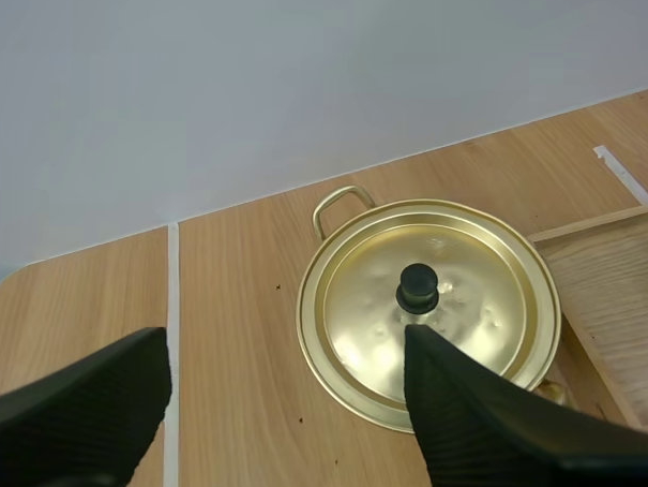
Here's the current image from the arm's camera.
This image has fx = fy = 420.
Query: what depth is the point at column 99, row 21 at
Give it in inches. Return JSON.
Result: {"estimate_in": 11.6}
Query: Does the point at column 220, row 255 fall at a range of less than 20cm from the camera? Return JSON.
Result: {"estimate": false}
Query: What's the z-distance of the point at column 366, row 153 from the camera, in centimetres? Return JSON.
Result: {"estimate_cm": 44.7}
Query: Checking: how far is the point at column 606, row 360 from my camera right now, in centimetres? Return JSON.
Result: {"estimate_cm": 29.5}
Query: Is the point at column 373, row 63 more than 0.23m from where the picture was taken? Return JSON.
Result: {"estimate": true}
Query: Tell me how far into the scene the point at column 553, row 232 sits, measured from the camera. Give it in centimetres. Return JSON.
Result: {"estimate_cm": 34.5}
